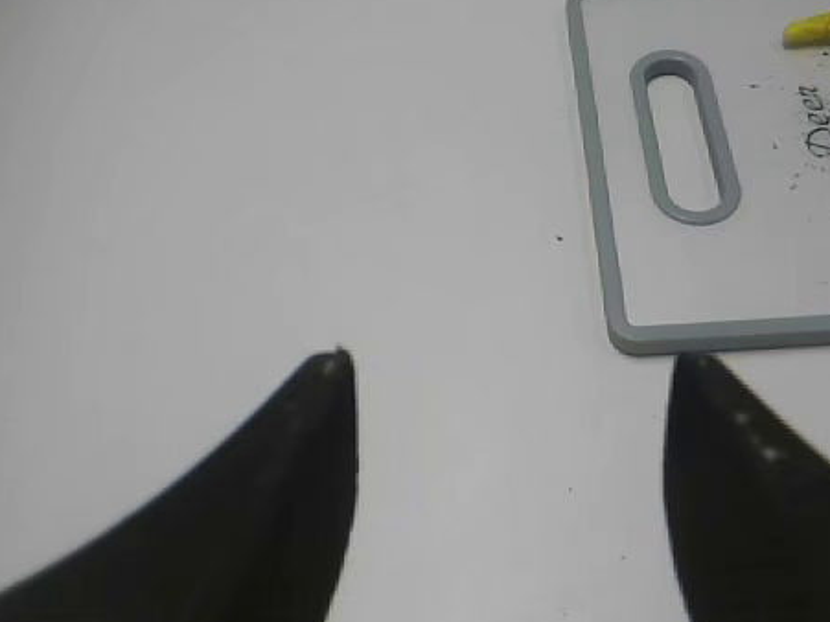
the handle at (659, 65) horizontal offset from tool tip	0.08 metres to the right
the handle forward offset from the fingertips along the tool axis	0.36 metres
